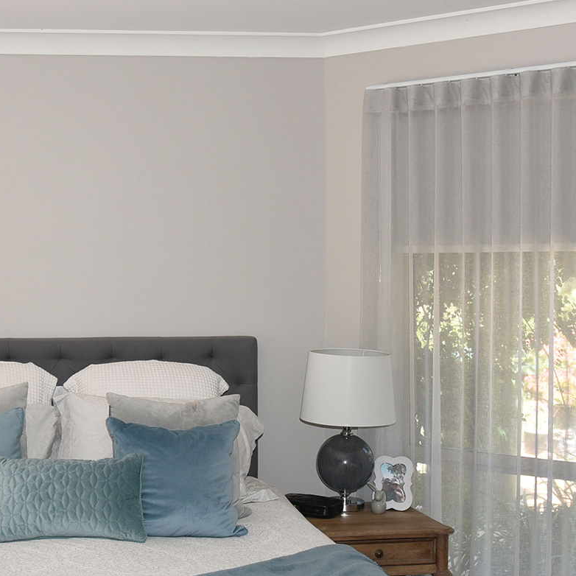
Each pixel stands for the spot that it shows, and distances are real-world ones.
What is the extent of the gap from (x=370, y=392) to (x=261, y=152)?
131 centimetres

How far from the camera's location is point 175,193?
12.5 feet

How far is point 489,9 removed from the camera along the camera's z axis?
3.44 m

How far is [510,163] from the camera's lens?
345cm

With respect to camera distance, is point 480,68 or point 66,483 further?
point 480,68

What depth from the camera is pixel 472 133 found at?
352cm

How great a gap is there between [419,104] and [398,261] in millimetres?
720

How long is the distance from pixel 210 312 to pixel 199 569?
1.63 metres

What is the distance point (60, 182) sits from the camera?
12.3ft

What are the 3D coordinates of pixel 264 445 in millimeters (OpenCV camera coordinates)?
(-112, 752, 3835)

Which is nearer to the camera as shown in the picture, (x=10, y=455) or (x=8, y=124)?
(x=10, y=455)

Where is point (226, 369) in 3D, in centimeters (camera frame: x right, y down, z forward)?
(-29, 38, 373)

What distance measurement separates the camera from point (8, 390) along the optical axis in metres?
2.95

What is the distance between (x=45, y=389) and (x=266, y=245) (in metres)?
1.23

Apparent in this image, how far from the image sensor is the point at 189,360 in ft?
12.1

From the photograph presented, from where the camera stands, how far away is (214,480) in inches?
108

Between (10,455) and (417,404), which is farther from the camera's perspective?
(417,404)

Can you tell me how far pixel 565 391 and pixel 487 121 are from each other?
1196 mm

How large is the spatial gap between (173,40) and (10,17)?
738 mm

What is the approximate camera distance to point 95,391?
329 cm

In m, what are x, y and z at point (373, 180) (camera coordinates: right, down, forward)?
(0.40, -0.51, 3.74)
